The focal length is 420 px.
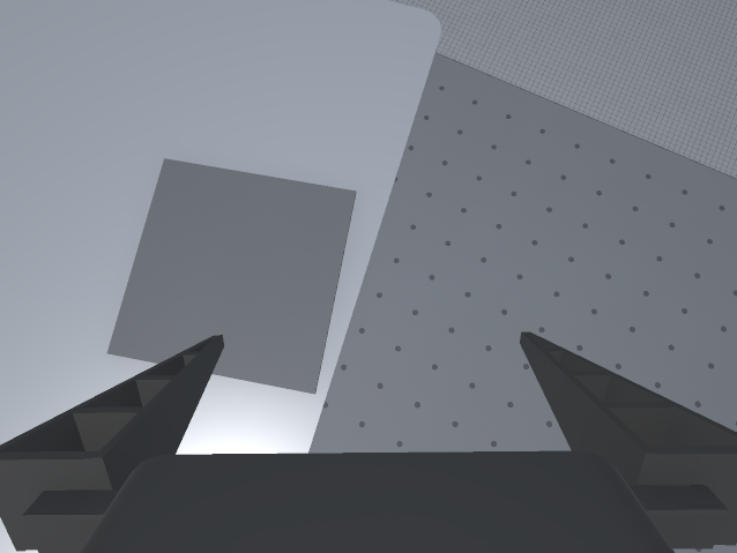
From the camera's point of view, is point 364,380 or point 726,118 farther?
point 726,118

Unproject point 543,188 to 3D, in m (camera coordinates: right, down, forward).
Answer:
(0.075, -0.038, 0.179)

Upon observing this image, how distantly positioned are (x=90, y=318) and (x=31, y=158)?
7.9 centimetres

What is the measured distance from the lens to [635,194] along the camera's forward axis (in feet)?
0.584

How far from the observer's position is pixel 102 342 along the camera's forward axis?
0.557 ft

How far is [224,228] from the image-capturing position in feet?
0.575

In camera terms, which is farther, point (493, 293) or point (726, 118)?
point (726, 118)

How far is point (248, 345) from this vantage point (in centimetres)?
16.6

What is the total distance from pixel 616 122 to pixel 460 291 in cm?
123.7

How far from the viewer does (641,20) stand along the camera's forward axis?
3.924ft

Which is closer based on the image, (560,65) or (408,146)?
(408,146)

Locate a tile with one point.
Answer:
(237,273)

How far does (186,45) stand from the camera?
0.637ft

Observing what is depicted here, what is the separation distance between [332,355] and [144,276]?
3.31 inches

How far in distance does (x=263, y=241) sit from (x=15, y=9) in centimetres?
17.1

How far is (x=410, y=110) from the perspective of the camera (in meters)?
0.186

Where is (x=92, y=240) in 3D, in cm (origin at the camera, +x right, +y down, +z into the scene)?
(-11.8, -1.5, 17.8)

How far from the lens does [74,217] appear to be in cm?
18.0
